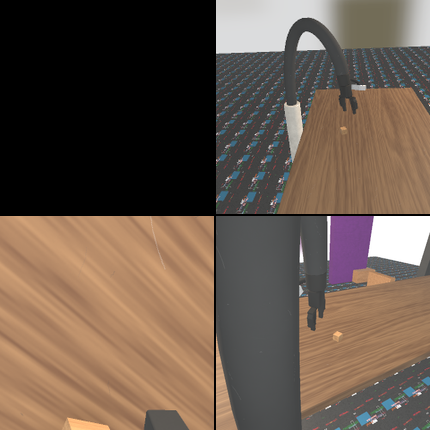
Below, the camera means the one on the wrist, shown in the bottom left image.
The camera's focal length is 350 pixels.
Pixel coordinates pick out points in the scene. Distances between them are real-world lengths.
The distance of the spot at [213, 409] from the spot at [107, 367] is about 3.0 in.
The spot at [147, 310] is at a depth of 7.1 in.
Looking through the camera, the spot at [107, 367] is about 7.3 in away.
